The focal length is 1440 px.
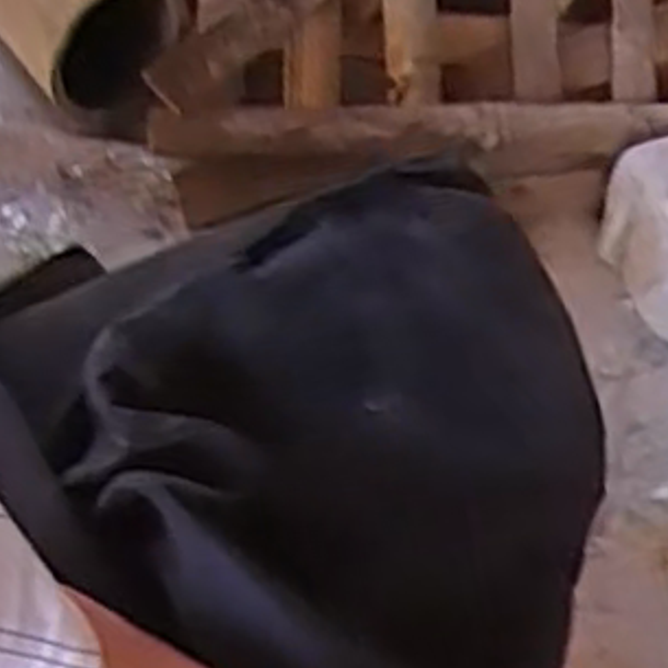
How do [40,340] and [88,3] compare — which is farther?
[88,3]

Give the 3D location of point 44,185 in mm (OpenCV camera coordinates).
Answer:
(-176, -91, 867)

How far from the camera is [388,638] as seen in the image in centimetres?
54.5

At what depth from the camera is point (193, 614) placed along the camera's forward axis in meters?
0.501

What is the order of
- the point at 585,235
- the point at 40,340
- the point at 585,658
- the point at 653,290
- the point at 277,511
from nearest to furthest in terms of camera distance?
1. the point at 277,511
2. the point at 40,340
3. the point at 585,658
4. the point at 653,290
5. the point at 585,235

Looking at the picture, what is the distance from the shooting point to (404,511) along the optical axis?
0.588m

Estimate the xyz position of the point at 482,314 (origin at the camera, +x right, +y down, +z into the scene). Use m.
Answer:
(0.066, -0.009, 0.641)

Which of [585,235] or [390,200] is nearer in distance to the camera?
[390,200]

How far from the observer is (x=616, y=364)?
0.836 meters

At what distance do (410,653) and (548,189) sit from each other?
0.438m

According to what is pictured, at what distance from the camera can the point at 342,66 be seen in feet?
2.951

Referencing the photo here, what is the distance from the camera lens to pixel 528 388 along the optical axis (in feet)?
2.093

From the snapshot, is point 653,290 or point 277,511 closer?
point 277,511

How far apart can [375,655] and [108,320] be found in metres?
0.171

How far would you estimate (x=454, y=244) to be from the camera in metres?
0.640

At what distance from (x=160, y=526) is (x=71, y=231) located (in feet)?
1.227

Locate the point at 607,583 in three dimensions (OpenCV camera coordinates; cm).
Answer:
(14.0, 12.8, 74.8)

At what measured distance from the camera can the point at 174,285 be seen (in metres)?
0.582

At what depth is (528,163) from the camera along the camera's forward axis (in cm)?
89.7

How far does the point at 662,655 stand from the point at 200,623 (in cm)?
31.6

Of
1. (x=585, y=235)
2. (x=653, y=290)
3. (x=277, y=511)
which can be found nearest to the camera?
(x=277, y=511)

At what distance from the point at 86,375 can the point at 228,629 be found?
0.123 meters

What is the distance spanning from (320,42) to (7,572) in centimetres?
55.3
